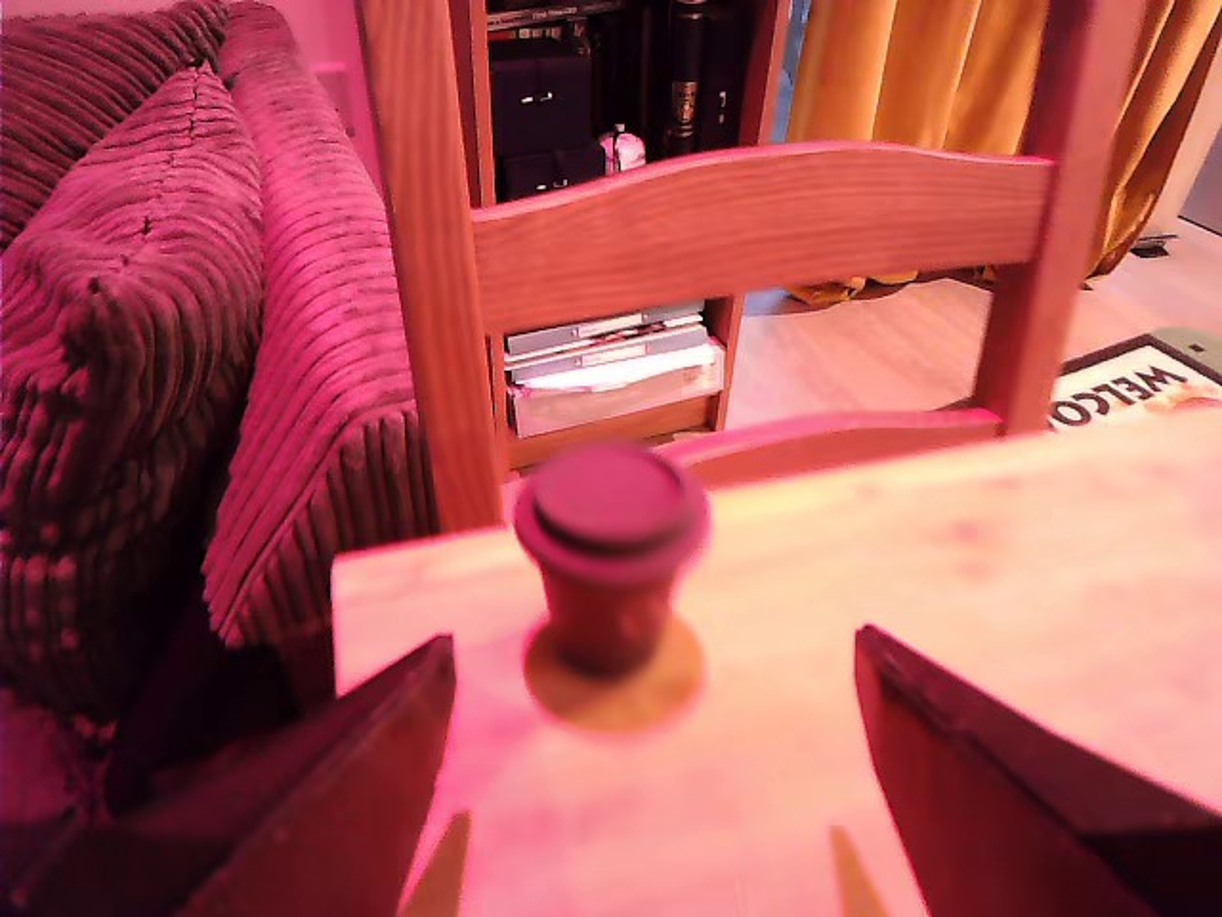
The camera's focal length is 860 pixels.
### Would carrying the cup to the ribbed cushion at (x=329, y=463) move it farther from the camera or closer to the camera?
farther

### Does the cup exceed the width that fits between gripper fingers opened to 8 cm?
no

### Seen from the wrist camera, is moving the cup toward the ribbed cushion at (x=329, y=463) a move to the right or to the left?
left

